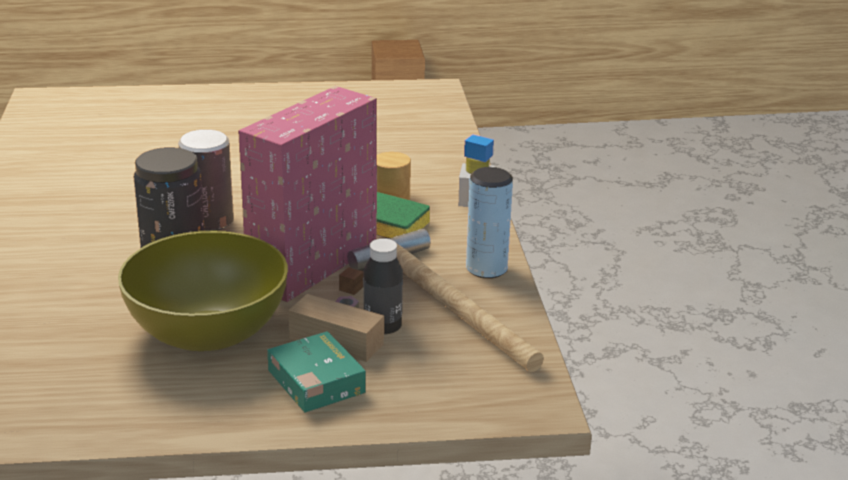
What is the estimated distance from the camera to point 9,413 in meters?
1.314

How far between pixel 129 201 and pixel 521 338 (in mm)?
634

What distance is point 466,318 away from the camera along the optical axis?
1.470 metres

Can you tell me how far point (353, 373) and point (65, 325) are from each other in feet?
1.202

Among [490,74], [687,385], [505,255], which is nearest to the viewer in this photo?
[505,255]

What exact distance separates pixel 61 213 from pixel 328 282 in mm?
410

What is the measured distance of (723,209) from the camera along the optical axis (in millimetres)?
3846

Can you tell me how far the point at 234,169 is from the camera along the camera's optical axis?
6.036ft

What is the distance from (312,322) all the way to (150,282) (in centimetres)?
20.6

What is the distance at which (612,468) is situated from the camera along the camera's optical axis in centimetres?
274.3

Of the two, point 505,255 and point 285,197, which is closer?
point 285,197

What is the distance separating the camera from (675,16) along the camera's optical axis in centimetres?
427.3

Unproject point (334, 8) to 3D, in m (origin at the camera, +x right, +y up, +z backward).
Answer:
(-0.289, 0.747, -4.061)

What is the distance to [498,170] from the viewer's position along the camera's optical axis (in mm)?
1545

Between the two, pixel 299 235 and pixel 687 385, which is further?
pixel 687 385

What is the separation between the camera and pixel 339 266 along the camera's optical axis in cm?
158.7

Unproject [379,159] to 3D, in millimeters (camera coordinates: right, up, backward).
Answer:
(-61, 111, -1738)
